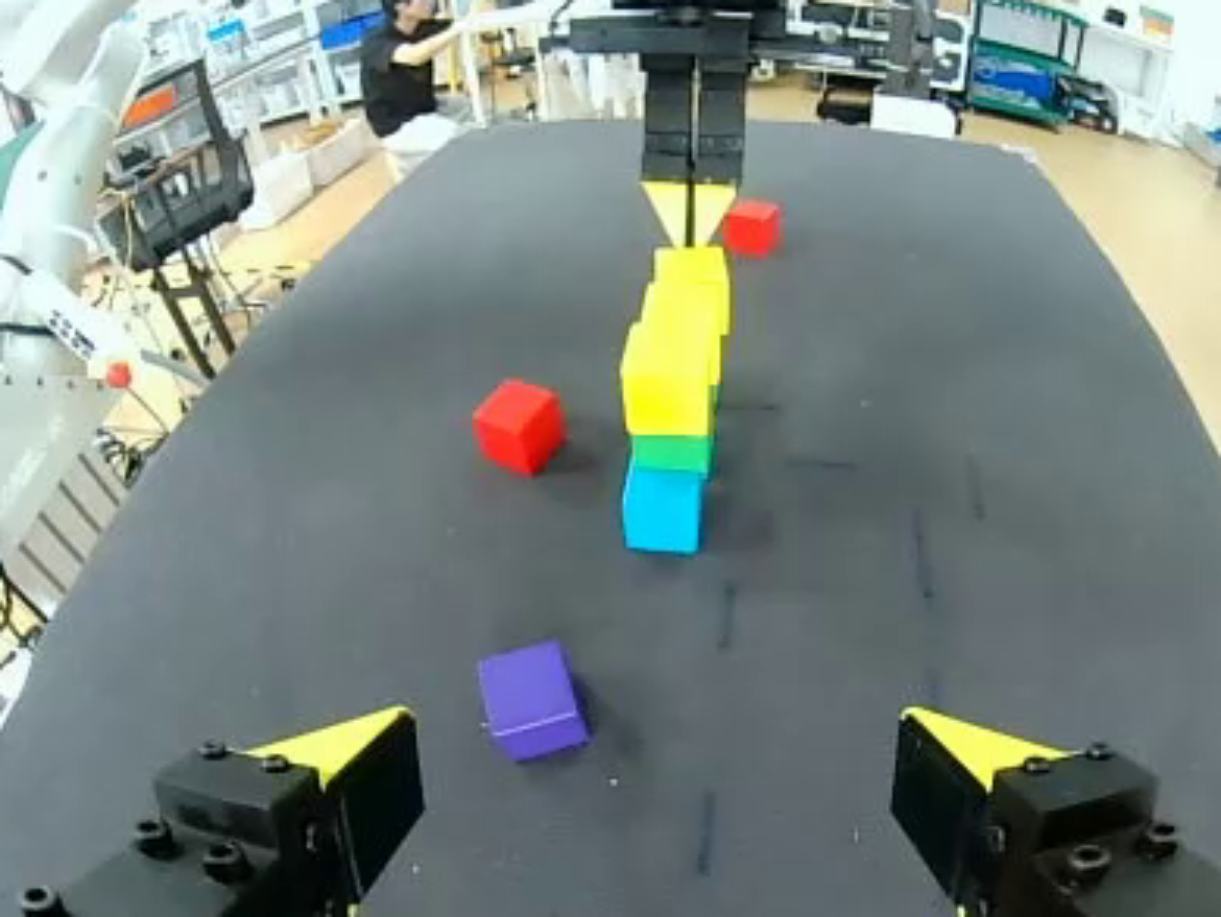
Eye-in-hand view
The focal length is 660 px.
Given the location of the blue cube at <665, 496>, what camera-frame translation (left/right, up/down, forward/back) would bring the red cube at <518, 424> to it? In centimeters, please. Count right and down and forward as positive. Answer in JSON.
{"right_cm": 6.9, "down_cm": 3.3, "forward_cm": -3.1}
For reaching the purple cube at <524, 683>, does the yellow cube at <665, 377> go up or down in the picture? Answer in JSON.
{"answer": "down"}
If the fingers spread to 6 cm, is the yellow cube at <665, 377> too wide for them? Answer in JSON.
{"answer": false}
